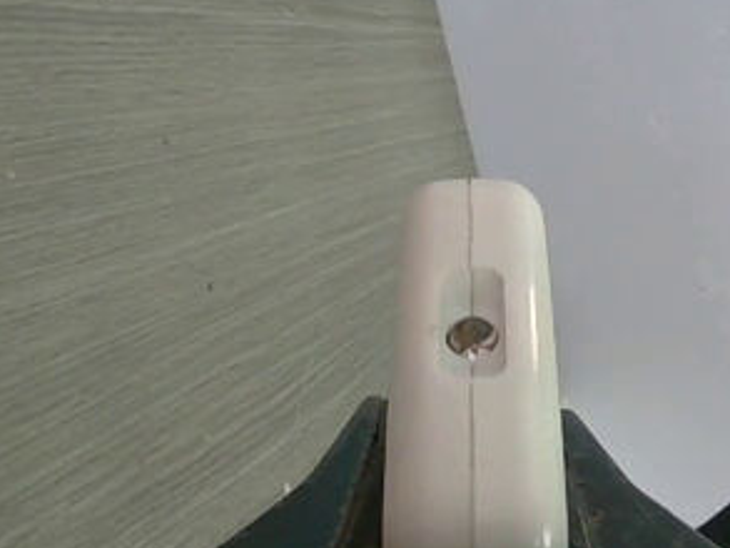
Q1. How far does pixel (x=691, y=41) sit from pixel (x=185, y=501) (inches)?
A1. approximately 19.6 inches

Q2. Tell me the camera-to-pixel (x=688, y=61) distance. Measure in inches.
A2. approximately 26.2 inches

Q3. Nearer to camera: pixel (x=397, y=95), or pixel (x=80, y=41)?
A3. pixel (x=80, y=41)

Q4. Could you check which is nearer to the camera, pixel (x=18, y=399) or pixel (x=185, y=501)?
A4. pixel (x=18, y=399)

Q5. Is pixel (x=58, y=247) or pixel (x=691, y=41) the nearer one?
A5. pixel (x=58, y=247)

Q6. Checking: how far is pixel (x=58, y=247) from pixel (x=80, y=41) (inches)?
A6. approximately 2.9 inches

